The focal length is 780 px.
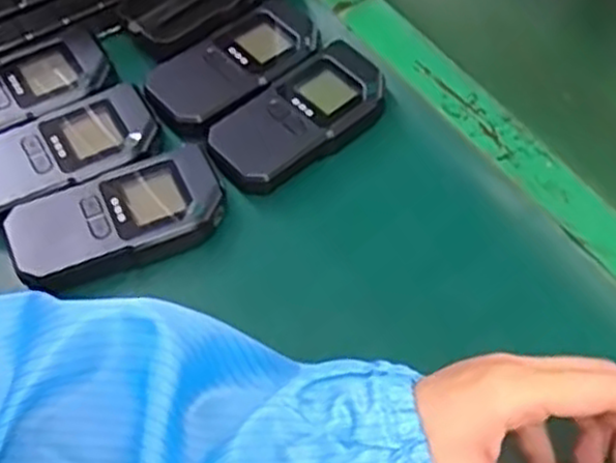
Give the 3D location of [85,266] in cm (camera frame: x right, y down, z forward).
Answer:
(-11.6, 1.9, 41.9)

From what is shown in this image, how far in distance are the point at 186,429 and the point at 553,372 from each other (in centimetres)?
15.0

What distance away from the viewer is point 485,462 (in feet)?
1.006

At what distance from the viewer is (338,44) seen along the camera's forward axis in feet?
1.655

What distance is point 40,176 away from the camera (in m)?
0.449

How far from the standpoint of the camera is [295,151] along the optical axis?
1.494 ft

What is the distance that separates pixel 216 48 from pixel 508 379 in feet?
0.986

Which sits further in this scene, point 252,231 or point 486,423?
point 252,231

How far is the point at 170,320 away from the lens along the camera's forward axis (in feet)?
1.104

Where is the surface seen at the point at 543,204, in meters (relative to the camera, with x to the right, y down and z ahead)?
(0.137, -0.015, 0.448)

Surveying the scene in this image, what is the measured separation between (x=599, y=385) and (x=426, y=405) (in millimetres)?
70

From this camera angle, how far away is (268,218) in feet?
1.504

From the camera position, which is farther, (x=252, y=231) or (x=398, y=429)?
(x=252, y=231)

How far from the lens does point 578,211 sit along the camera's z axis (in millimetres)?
447

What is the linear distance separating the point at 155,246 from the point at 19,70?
16.8 centimetres

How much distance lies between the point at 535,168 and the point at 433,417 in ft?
0.682

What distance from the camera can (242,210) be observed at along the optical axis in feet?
1.495

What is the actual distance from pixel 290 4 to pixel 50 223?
21.3cm

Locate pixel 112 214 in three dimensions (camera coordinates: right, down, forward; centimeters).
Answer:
(-10.5, -0.8, 43.4)

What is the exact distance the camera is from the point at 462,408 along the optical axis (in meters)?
0.309
